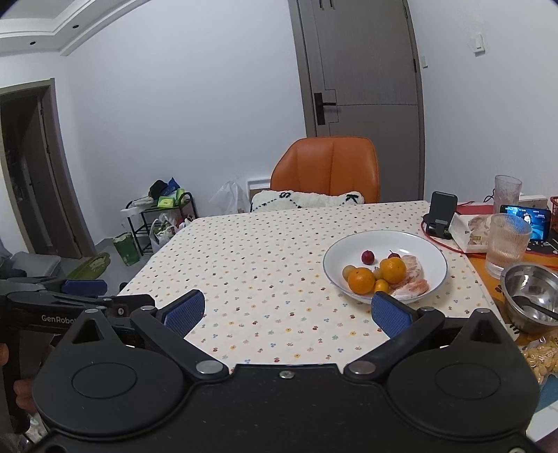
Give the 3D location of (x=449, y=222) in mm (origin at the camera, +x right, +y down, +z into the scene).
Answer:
(358, -18, 494)

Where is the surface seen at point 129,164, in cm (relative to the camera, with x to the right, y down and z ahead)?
(-143.5, -60.0, 200.7)

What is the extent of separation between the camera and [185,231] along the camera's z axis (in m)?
0.705

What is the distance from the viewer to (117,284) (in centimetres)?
178.9

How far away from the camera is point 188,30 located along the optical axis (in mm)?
1471

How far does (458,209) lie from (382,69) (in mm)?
1407

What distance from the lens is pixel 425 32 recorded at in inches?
44.81

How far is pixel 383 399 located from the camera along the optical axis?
45 millimetres

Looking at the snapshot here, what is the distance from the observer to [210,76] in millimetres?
1646

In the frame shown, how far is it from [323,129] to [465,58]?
43.53 inches

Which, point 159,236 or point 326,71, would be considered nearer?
point 326,71

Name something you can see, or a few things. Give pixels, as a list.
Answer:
- steel bowl (533,297)
- ribbed glass (507,244)

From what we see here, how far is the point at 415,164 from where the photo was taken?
5.756 ft

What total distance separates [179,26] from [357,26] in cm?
136.1

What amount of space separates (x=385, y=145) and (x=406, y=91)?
1.451ft

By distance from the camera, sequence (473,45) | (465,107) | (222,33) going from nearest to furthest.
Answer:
(473,45) → (465,107) → (222,33)

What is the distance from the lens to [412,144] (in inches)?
66.59

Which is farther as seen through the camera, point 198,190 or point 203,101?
point 198,190
